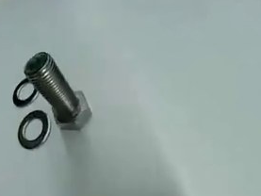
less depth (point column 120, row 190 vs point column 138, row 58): point column 120, row 190
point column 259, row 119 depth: 5.7 inches
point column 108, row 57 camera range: 7.6 inches
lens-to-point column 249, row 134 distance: 5.5 inches
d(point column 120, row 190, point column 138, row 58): 4.7 inches
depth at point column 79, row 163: 5.6 inches
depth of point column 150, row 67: 7.2 inches
